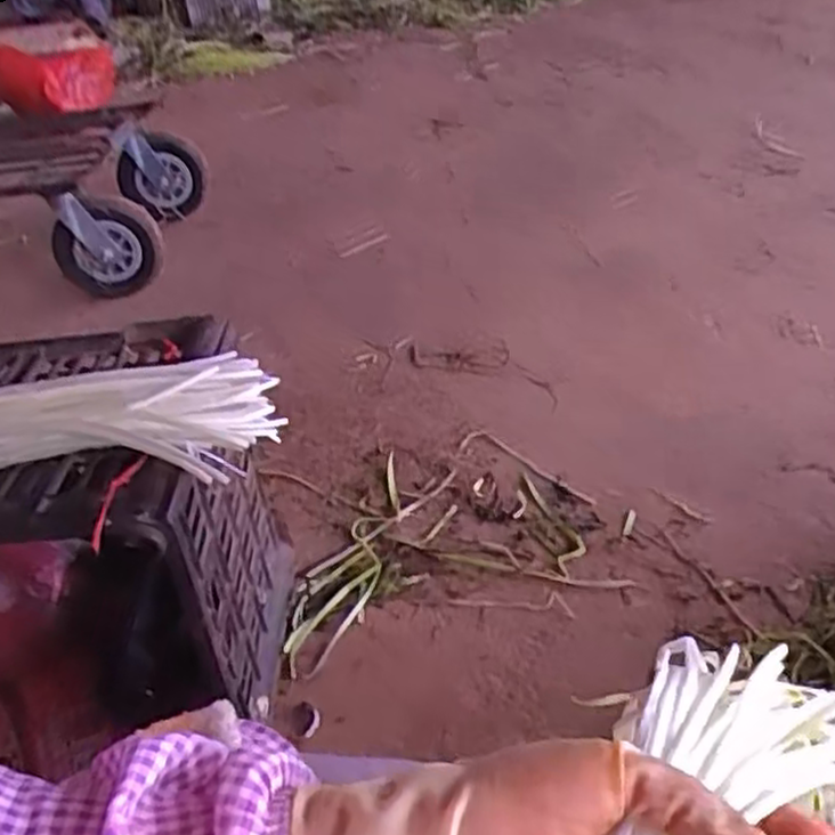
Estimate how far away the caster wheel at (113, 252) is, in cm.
157.0
